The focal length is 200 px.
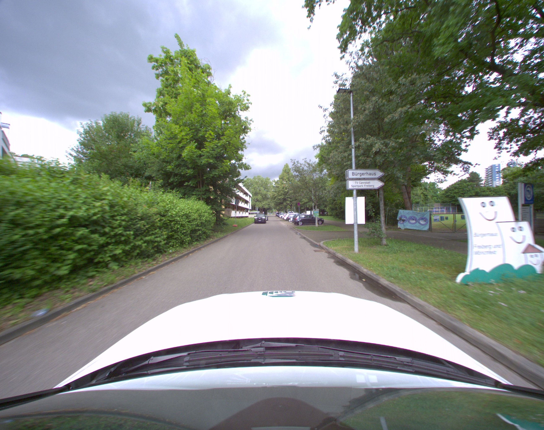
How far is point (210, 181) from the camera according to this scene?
1556cm

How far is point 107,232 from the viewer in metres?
4.77

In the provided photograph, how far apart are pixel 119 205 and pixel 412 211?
857 inches

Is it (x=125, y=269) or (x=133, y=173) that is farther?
(x=133, y=173)

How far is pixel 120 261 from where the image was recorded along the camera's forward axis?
519cm

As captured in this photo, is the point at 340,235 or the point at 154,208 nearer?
the point at 154,208

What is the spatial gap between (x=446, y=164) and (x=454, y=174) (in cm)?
261

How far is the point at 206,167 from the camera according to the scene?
12278 mm

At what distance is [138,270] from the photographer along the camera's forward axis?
5218 mm

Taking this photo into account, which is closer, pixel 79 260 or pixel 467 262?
pixel 79 260

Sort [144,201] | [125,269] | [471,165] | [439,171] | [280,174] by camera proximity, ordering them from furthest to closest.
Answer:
[280,174] → [439,171] → [471,165] → [144,201] → [125,269]

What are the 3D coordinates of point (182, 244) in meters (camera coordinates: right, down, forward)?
(-4.01, 1.29, 8.77)

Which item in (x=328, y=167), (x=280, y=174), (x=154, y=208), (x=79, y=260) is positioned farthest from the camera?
(x=280, y=174)

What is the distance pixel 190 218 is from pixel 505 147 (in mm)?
21070

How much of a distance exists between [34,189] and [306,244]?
9.39 metres

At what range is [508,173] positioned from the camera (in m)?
18.0

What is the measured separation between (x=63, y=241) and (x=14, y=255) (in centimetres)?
85

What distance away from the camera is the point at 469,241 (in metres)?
4.34

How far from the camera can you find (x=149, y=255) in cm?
630

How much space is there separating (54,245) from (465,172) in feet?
84.3

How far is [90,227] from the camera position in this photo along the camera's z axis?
183 inches

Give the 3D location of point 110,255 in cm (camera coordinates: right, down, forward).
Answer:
(-390, 97, 478)

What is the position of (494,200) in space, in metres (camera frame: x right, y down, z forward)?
(4.67, -0.29, 4.34)
